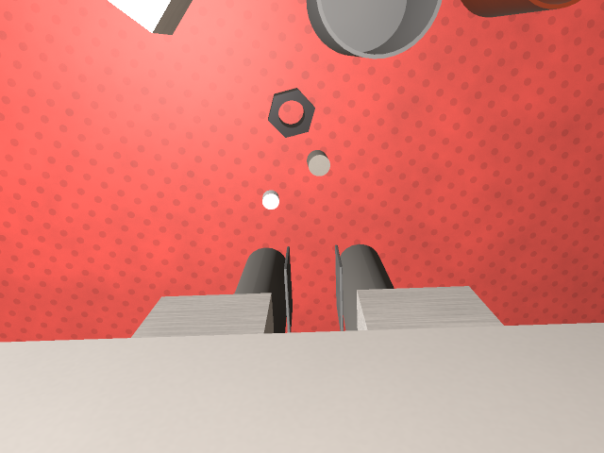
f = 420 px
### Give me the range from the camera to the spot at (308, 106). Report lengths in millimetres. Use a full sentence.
Along the camera's viewing axis, the spot at (308, 106) is 380 mm out.

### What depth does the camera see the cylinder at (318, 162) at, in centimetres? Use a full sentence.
The cylinder at (318, 162) sits 40.1 cm from the camera.

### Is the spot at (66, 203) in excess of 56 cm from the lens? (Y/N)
N.

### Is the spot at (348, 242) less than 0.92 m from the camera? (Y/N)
Y.

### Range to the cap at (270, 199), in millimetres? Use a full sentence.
Seen from the camera, the cap at (270, 199) lies at a depth of 422 mm.

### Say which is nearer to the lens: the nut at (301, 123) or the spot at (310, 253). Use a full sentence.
Between the nut at (301, 123) and the spot at (310, 253), the one that comes first in depth is the nut at (301, 123).

